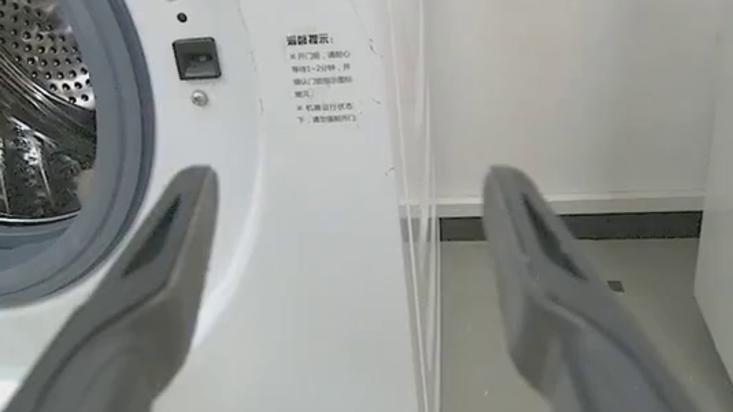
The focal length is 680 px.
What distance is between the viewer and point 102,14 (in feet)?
1.089

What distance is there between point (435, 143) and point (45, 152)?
531 millimetres

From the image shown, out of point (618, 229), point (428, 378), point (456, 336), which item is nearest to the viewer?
point (428, 378)

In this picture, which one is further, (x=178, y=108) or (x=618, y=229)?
(x=618, y=229)

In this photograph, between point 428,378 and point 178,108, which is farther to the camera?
point 428,378

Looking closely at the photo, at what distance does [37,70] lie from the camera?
1.617ft

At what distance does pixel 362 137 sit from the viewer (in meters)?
0.334

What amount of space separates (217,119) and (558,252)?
0.945 feet

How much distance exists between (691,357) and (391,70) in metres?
0.599

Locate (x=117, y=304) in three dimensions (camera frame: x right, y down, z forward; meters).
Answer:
(-0.030, 0.012, 0.082)

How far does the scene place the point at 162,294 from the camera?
84 millimetres

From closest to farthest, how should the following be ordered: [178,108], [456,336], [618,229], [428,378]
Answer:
[178,108] < [428,378] < [456,336] < [618,229]

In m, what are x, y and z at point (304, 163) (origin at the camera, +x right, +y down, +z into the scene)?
(-0.032, -0.022, 0.346)

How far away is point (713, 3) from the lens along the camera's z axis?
0.767m

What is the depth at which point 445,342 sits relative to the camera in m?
0.836

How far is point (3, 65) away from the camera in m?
0.494

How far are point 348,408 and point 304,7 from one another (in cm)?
26.1

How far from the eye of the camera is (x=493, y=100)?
875mm

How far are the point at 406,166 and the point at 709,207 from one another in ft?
1.522

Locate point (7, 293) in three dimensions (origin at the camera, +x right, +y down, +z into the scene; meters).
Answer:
(-0.243, 0.059, 0.449)

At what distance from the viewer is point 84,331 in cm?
7.8

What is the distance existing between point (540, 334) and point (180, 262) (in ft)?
0.158
